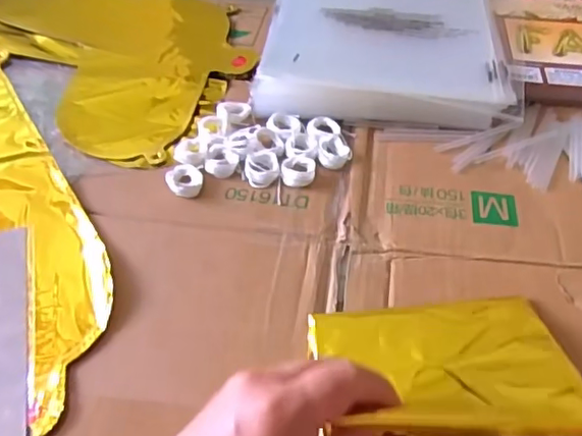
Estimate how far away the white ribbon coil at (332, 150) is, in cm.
48.8
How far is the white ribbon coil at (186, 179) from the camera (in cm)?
45.0
